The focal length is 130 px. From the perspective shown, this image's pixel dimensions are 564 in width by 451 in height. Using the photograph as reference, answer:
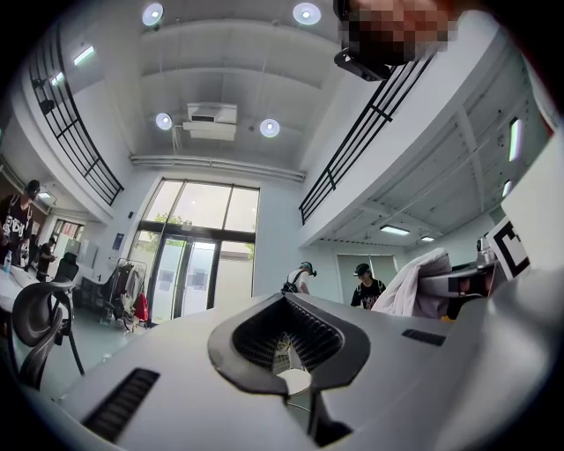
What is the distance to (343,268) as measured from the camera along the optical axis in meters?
3.92

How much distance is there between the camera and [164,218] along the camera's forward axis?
3.21 m

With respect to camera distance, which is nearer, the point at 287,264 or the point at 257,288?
the point at 257,288

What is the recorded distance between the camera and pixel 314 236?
3106 millimetres

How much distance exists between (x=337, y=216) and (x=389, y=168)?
118.6 centimetres

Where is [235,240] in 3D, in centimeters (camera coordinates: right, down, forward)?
(-128.1, 36.6, 355.6)

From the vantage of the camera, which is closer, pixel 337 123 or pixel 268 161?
pixel 337 123

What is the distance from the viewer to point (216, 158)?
370.7cm

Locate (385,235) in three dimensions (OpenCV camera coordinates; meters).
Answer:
(3.618, 0.277, 3.977)

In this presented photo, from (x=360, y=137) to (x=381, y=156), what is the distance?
845 mm

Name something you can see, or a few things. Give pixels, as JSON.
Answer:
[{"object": "garment", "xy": [414, 284]}]

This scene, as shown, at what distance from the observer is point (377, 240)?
171.71 inches

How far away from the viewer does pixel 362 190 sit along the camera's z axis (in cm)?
174.5

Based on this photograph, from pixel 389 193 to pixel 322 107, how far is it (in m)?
3.00

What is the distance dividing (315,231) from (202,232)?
9.805 ft

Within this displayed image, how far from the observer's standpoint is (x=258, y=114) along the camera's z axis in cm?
351.6

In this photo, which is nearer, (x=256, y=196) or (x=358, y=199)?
(x=358, y=199)

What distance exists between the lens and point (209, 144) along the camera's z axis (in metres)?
4.12
